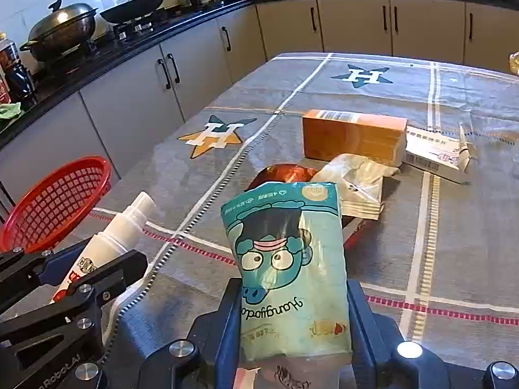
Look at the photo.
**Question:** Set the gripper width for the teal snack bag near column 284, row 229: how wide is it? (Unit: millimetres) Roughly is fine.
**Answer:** 36 mm

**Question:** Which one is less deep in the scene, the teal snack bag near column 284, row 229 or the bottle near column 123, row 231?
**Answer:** the teal snack bag

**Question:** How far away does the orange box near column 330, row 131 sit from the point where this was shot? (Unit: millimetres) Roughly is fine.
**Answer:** 315 mm

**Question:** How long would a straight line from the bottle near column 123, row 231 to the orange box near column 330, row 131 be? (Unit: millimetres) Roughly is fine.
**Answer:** 217 mm

